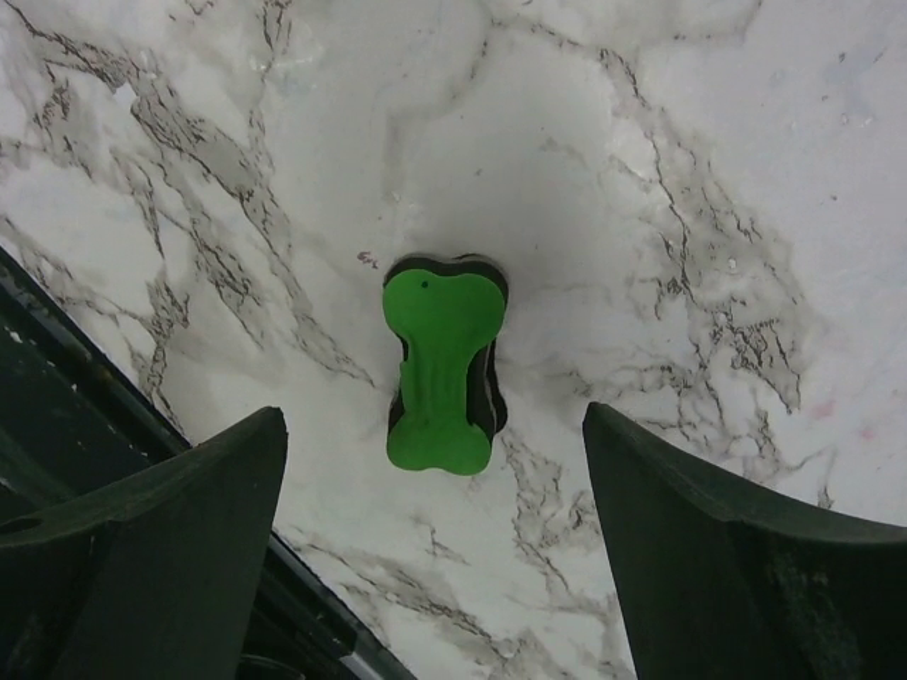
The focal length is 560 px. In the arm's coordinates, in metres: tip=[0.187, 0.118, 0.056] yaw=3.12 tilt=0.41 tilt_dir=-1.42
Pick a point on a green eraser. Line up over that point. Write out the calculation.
Green eraser: at (445, 305)
Spot straight below the gripper: (443, 369)
Offset right in the picture: about 0.002 m
Offset up in the picture: about 0.021 m
Picture right, in the arm's axes = (cos(yaw), sin(yaw)) = (cos(3.12), sin(3.12)) = (-1.000, 0.022)
Picture up, in the arm's axes = (-sin(yaw), cos(yaw)) = (-0.022, -1.000)
Move = offset right * picture right + offset up * picture up = 0.002 * (-1.000, 0.022) + 0.021 * (-0.022, -1.000) = (-0.002, -0.021) m
Goal = tip + move = (0.187, 0.118) + (-0.002, -0.021) = (0.185, 0.097) m
Distance to move = sqrt((-0.002)^2 + (-0.021)^2) = 0.021 m
Lined up to begin with (within 0.02 m)? 0.021 >= 0.02, so no
